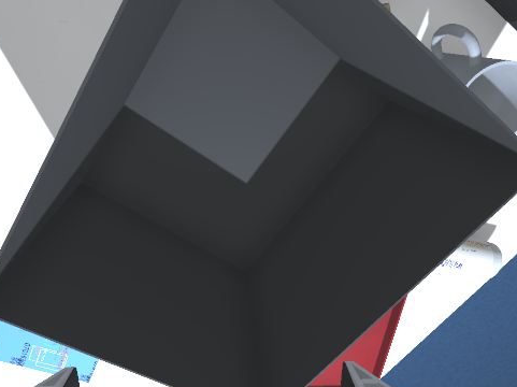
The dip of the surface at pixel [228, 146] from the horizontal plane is 0°.
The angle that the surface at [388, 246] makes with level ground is 90°.
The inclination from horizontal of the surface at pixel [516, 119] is 89°.
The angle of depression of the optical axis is 66°.
